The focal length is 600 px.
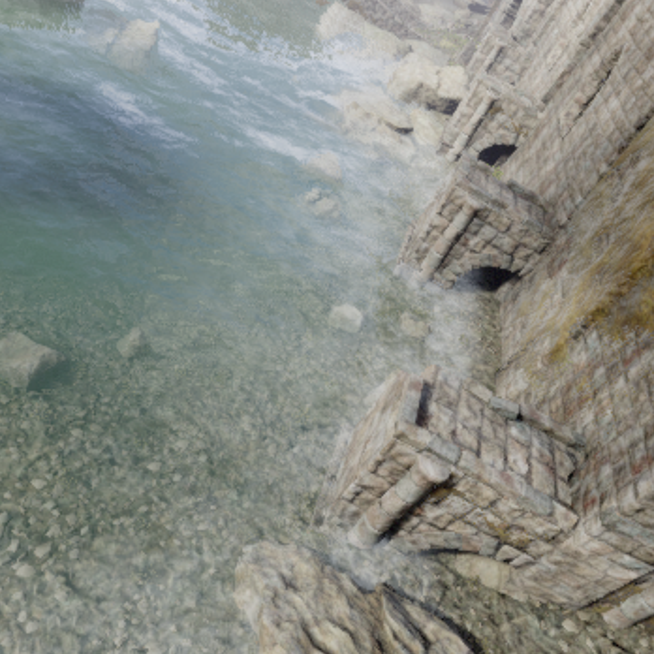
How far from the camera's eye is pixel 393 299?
17.2 meters

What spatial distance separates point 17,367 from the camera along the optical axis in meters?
11.7

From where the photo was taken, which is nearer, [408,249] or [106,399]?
[106,399]

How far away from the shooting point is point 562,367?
1306 centimetres

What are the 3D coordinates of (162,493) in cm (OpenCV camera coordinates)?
(-286, 287, 1097)

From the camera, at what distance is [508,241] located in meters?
17.0

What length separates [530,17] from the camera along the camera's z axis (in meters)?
34.1

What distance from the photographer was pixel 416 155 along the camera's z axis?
25.5 m

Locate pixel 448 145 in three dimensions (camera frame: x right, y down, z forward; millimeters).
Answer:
(5324, -7971, 25467)

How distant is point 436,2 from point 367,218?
35334 millimetres

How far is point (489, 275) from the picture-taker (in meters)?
19.6

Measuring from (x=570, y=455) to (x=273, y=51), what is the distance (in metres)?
26.5

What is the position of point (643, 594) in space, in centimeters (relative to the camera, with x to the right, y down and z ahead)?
(533, 445, 1016)

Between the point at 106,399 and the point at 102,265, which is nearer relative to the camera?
the point at 106,399

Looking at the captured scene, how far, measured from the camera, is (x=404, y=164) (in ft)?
80.8

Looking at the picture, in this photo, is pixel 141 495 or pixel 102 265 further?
pixel 102 265

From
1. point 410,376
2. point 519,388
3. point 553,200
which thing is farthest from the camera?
point 553,200

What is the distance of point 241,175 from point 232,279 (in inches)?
224

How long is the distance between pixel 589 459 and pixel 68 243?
1274 cm

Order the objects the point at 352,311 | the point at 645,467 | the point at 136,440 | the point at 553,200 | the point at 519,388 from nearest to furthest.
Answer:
the point at 645,467 < the point at 136,440 < the point at 519,388 < the point at 352,311 < the point at 553,200

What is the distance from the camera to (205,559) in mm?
10330

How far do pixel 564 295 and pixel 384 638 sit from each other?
29.7 feet

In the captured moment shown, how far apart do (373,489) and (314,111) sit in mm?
19846
